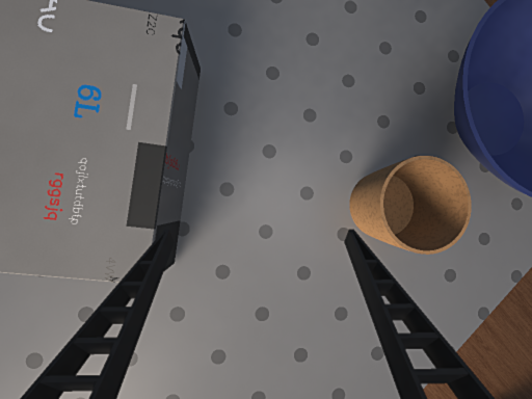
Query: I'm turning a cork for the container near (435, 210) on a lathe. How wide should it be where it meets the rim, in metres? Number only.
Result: 0.063
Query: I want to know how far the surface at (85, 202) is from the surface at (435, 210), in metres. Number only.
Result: 0.250
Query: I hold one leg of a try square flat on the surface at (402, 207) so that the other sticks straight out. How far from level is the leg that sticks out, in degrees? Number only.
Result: 90
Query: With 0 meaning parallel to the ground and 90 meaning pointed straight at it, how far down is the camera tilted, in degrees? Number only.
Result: 84
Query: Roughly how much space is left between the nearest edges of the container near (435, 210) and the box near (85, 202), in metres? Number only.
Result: 0.142
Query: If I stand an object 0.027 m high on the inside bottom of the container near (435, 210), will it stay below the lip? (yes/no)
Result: Yes
